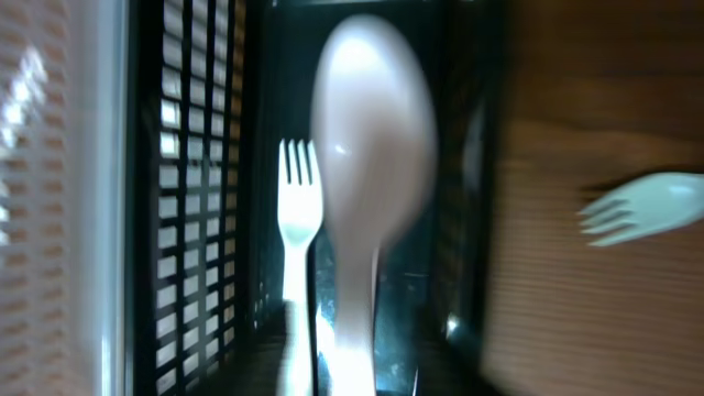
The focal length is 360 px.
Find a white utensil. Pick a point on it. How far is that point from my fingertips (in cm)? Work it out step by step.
Where the fingertips would meet: pixel (347, 327), depth ≈ 9.5 cm
White utensil: pixel (651, 207), depth ≈ 17.1 cm
Ahead = object depth − fingertip depth = 17.1 − 9.5 = 7.6 cm
Right of the fingertips ≈ 14.7 cm
Down from the fingertips ≈ -3.0 cm
Distance = √(ahead² + right² + down²) = √(7.6² + 14.7² + (-3.0)²) = 16.8 cm
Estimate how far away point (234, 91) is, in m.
0.18
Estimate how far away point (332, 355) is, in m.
0.19
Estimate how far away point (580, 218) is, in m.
0.18
